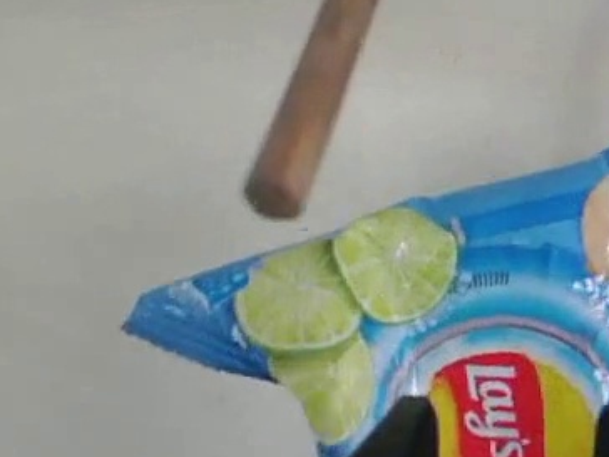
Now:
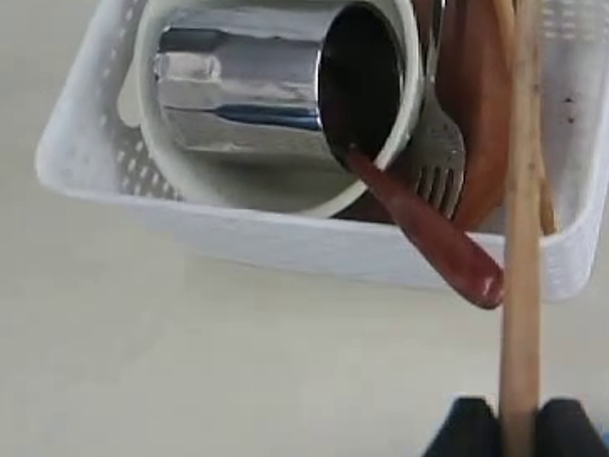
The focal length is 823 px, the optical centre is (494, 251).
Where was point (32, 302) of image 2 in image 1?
out of view
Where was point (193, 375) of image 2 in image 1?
out of view
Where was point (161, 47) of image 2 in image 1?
out of view
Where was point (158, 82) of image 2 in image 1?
out of view
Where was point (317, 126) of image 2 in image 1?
out of view
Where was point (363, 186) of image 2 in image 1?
out of view
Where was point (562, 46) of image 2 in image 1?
out of view
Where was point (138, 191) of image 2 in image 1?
out of view
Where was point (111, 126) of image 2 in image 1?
out of view
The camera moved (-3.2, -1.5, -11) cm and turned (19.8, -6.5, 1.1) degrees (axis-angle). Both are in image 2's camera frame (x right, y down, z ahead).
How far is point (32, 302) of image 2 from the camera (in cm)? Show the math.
In image 1: out of view, so can't triangulate
Depth by eye ≈ 40.8 cm
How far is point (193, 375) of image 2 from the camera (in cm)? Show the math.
In image 1: out of view, so can't triangulate
Depth by eye ≈ 37.6 cm
